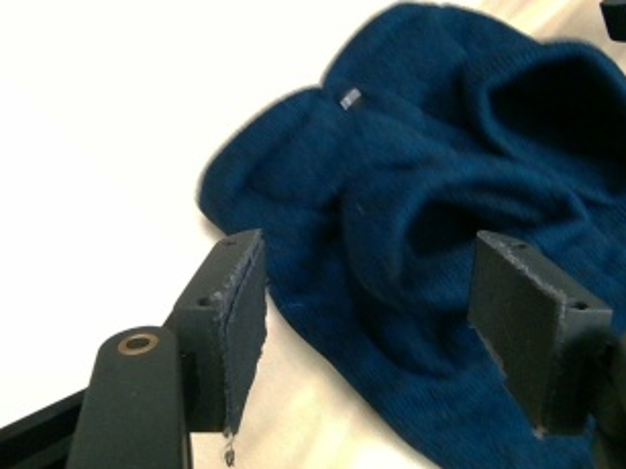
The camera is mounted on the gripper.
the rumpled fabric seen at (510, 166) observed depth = 164mm
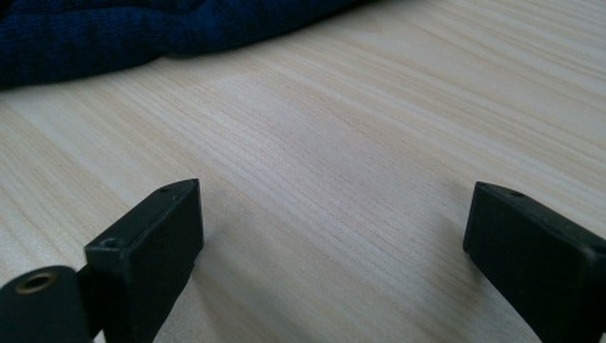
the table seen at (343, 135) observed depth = 124mm
